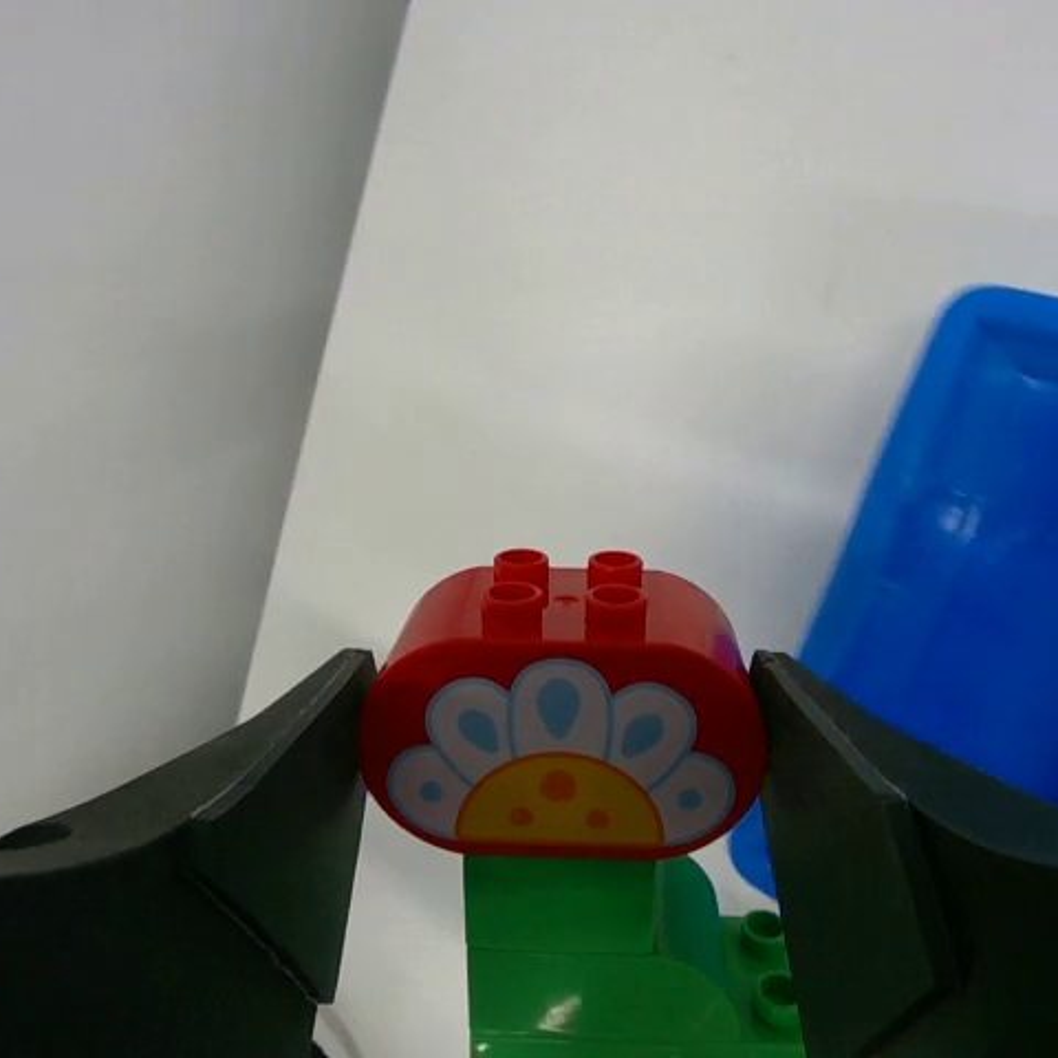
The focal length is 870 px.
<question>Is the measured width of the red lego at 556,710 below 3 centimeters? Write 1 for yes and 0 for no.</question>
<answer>0</answer>
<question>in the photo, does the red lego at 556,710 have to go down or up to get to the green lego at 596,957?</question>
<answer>down</answer>
